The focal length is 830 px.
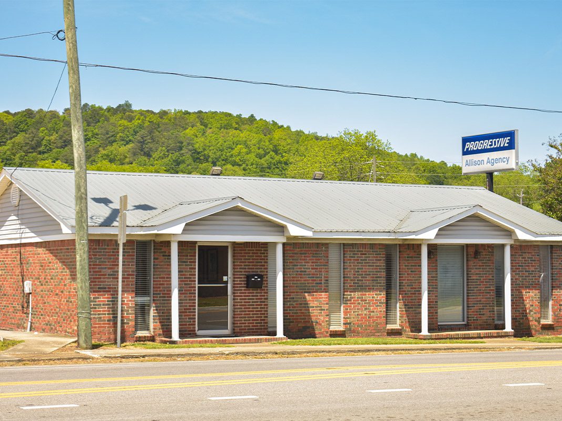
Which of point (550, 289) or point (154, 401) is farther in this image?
point (550, 289)

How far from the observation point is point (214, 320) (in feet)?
72.4

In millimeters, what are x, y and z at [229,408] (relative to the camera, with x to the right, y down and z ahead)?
(-630, 2438, 10211)

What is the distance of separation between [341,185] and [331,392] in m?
17.1

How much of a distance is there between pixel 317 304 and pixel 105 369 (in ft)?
31.0

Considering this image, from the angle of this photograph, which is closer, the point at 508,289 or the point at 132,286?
the point at 132,286

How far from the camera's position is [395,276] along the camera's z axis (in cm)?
2455

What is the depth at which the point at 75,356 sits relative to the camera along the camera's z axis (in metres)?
16.8

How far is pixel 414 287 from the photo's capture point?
2458 centimetres

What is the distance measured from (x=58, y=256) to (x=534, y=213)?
16638 mm

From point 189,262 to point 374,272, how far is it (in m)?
5.70

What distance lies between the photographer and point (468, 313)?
2536 centimetres

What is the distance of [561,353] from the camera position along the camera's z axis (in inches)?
771

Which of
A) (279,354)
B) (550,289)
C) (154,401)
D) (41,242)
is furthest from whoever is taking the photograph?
(550,289)

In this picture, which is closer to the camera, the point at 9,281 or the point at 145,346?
the point at 145,346

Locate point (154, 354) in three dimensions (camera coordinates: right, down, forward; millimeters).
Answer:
(-2684, 3046, 17515)

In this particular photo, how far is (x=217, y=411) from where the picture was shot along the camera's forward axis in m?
9.95

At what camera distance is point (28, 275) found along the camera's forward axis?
23170 millimetres

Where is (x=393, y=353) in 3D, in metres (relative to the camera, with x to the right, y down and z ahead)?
(2.65, 3.37, 19.44)

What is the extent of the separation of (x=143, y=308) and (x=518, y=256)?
1208 cm

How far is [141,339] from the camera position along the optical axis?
20.6 metres

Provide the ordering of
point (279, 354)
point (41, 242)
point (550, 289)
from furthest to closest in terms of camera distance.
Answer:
point (550, 289) > point (41, 242) > point (279, 354)

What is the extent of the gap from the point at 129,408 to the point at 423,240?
15022mm
